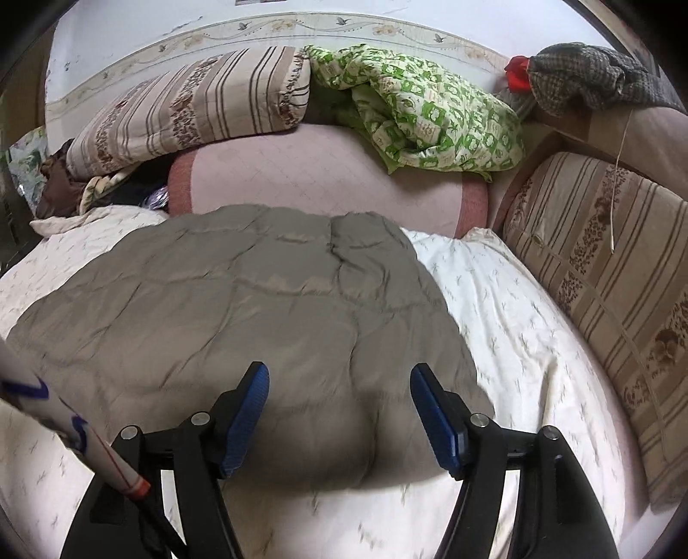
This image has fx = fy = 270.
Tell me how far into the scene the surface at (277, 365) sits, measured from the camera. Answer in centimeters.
About 16.0 cm
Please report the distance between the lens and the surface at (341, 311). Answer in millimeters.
About 211 mm
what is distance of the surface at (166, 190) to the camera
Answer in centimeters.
About 55.0 cm
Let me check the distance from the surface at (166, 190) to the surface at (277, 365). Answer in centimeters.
About 66.1 cm
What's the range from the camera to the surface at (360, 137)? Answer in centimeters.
About 51.5 cm
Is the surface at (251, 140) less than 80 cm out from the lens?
Yep
